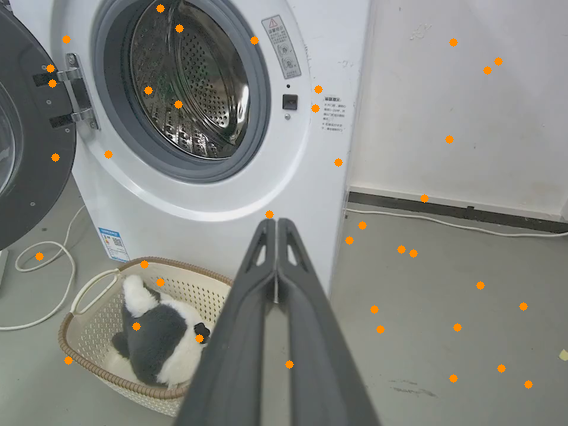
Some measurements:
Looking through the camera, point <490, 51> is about 29.8 inches away.
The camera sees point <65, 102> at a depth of 20.7 inches.
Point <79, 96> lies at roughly 21.4 inches from the camera.
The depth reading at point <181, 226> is 24.7 inches.
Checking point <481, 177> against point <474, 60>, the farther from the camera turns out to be point <481, 177>.
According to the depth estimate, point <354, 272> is 32.1 inches from the camera.
